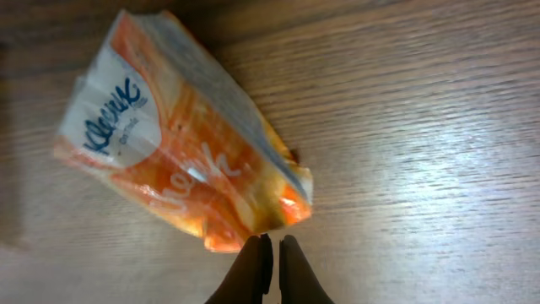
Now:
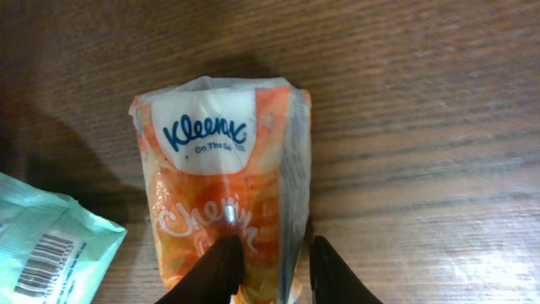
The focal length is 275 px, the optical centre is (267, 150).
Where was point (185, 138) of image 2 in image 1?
moved
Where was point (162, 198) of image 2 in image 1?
moved
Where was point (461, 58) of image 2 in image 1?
out of view
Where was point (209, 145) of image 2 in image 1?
moved
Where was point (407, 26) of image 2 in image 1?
out of view
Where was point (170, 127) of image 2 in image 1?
moved
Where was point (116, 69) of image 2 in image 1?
out of view
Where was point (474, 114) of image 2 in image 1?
out of view
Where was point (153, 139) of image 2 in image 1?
moved
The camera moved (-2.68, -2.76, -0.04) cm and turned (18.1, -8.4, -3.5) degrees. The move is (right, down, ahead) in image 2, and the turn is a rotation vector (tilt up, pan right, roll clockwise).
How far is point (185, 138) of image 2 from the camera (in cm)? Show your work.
Same point in image 1: it moved, so can't triangulate
Depth ≈ 8.2 cm
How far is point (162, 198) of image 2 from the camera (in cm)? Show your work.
Same point in image 1: it moved, so can't triangulate
Depth ≈ 8.9 cm
